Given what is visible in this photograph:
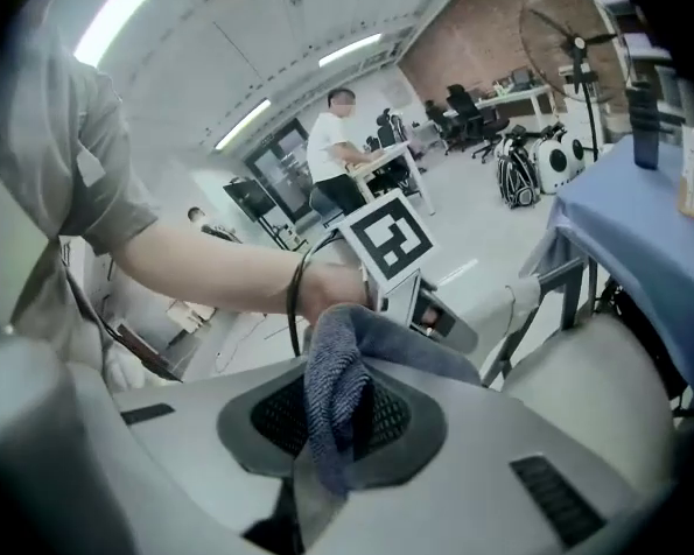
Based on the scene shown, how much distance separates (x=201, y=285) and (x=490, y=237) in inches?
60.57

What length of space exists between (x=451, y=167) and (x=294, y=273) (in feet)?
11.151

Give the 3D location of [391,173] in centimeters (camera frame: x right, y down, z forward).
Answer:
(57.4, -132.1, 202.4)

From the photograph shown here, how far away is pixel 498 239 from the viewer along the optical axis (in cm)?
100.6

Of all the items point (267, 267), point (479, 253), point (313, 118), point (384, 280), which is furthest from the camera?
point (313, 118)

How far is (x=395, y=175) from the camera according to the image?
201.2 centimetres

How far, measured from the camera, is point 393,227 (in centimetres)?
14.0

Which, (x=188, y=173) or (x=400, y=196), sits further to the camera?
(x=188, y=173)

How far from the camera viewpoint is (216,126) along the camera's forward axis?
83.26 inches

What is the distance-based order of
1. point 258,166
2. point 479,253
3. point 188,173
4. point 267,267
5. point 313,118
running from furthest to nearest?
point 258,166, point 313,118, point 188,173, point 479,253, point 267,267

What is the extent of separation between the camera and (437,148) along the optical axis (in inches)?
143.05

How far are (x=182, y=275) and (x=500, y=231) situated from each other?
1.599 meters

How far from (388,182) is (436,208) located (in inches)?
27.62

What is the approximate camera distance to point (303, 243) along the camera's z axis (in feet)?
12.795

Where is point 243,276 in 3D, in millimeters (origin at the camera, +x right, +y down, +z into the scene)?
(-104, 0, 162)

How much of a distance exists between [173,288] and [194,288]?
0.034m

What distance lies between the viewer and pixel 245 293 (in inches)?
6.52

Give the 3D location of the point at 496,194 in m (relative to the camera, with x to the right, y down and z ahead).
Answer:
(1.441, -0.782, 1.321)

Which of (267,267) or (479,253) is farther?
(479,253)

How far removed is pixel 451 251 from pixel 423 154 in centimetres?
428.4

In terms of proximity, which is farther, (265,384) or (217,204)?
(217,204)

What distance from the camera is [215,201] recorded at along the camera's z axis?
2420 millimetres

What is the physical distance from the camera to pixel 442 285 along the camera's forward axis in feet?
3.559
